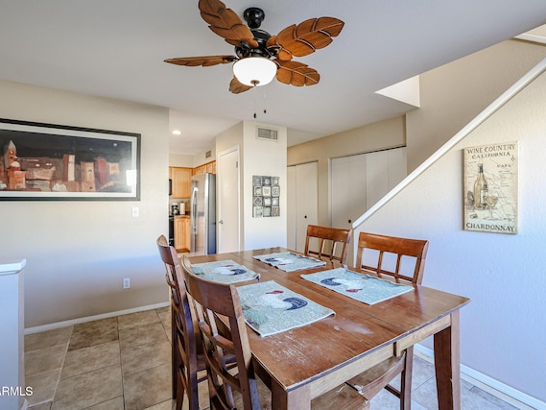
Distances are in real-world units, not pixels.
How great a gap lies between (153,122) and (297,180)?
3042mm

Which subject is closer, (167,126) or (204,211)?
(167,126)

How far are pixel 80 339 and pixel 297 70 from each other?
9.44ft

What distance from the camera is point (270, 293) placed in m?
1.22

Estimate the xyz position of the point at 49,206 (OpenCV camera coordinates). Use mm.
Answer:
(-2176, 20, 2482)

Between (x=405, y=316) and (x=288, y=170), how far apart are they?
4650 millimetres

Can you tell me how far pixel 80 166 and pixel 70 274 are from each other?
1.09 meters

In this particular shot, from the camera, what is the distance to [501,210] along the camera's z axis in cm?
169

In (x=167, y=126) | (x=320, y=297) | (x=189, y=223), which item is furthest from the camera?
(x=189, y=223)

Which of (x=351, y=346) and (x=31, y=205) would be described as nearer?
(x=351, y=346)

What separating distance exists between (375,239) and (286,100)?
182 centimetres

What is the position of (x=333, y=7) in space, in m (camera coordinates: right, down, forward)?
(0.34, -1.11, 1.45)

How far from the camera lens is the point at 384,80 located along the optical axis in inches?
92.2

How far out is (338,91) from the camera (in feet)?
8.49

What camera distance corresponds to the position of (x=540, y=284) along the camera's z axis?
155cm

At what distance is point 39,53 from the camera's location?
1.86m

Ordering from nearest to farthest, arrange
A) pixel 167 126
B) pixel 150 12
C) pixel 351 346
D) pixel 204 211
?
pixel 351 346 < pixel 150 12 < pixel 167 126 < pixel 204 211

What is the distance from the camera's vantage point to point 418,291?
128 cm

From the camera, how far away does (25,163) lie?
2360 millimetres

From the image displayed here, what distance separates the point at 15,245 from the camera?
2353 millimetres

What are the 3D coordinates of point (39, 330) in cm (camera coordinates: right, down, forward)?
(-223, 120, 243)

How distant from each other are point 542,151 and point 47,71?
362 cm

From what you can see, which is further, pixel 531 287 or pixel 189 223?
pixel 189 223
